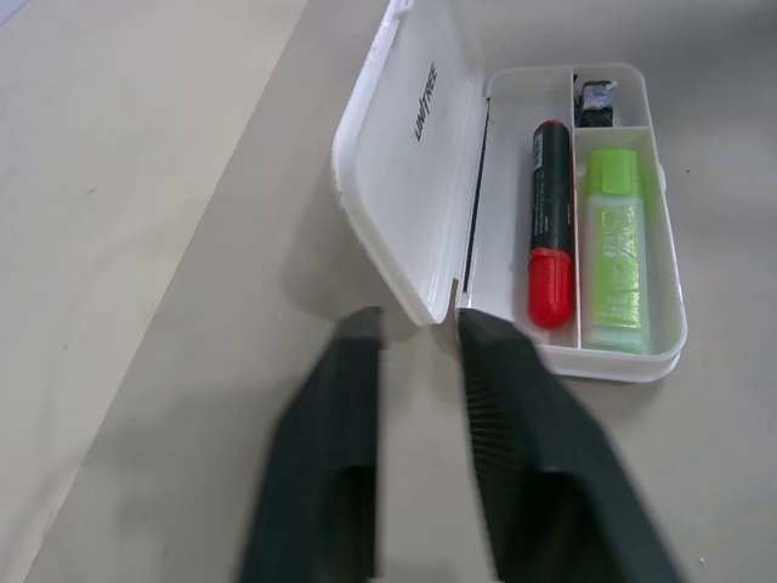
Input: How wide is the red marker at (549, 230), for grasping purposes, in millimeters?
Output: 19 mm.
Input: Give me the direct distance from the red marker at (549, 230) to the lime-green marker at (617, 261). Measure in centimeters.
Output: 3.2 cm.
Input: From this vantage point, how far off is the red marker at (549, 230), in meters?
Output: 0.214 m.
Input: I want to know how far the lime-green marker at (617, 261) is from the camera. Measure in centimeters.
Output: 20.2 cm.
